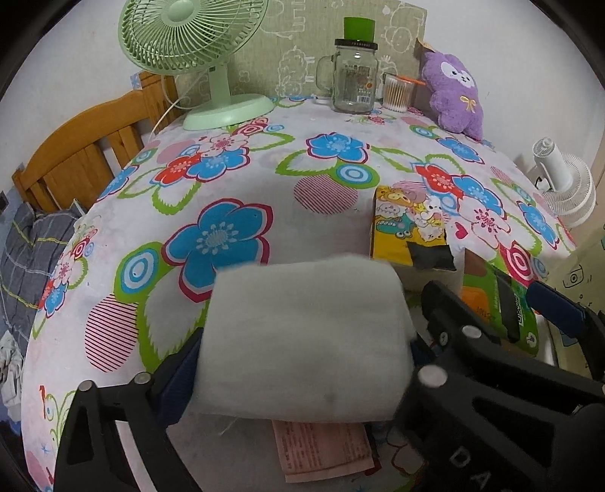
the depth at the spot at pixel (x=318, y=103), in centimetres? 37.4
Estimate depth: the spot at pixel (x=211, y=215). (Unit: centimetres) 17.4
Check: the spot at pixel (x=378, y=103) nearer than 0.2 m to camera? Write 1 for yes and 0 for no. 0
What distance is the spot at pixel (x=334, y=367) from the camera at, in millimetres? 78
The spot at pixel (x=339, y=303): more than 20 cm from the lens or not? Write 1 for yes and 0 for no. 0
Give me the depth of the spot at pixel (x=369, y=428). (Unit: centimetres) 8.7
